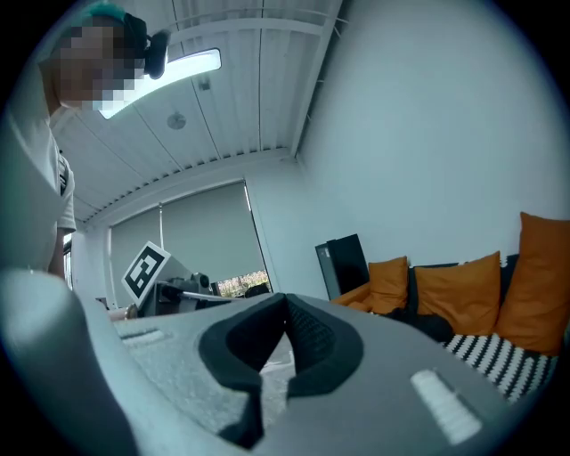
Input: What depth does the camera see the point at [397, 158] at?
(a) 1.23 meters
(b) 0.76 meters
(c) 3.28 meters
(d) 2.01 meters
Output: b
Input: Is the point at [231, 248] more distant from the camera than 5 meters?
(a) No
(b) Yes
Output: a
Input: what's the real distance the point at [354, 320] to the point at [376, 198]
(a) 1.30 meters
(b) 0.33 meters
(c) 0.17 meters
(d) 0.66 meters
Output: a
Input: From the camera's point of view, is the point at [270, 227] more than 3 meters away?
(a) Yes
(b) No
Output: b
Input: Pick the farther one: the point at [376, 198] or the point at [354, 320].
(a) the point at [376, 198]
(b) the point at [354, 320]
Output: a
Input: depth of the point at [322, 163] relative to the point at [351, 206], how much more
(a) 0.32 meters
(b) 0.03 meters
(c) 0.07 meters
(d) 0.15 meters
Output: a
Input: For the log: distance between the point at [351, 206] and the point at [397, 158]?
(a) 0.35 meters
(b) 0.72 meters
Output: b
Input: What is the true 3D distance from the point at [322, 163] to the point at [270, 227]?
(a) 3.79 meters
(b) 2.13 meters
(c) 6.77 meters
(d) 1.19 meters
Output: d
